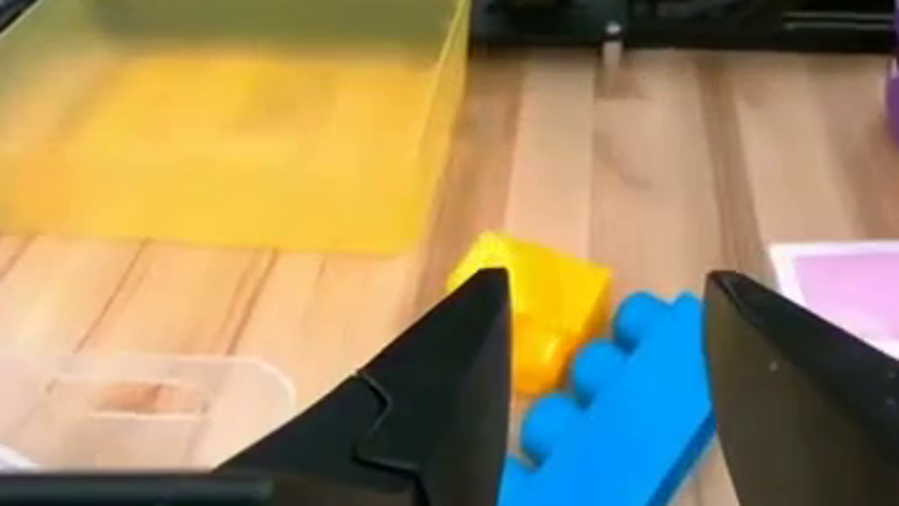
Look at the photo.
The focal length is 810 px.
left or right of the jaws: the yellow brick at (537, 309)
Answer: Left.
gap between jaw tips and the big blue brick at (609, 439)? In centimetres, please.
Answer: 20.0 cm.
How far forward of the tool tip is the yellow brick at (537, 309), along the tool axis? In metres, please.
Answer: 0.207 m.
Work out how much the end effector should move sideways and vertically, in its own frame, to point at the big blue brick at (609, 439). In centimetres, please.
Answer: 1.4 cm right, 13.6 cm down.
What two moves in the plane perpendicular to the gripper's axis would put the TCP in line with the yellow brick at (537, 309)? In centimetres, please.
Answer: 1.3 cm left, 11.7 cm down.
